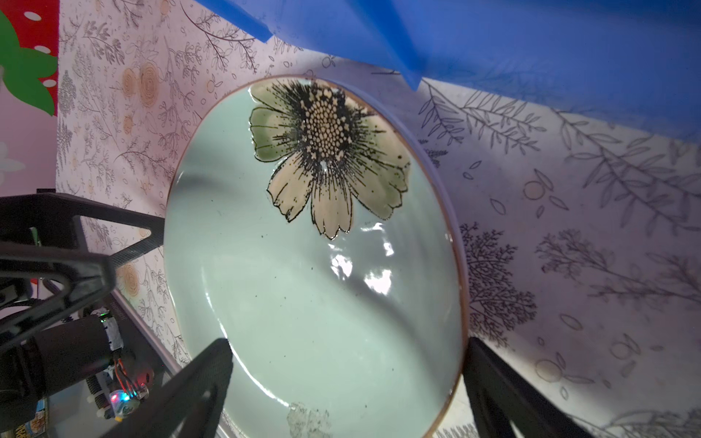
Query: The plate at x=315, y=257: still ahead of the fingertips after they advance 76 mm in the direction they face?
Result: No.
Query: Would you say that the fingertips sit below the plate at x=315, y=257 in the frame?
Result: Yes.
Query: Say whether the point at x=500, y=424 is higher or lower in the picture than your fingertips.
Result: Lower.
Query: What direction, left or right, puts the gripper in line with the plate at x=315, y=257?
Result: Left.
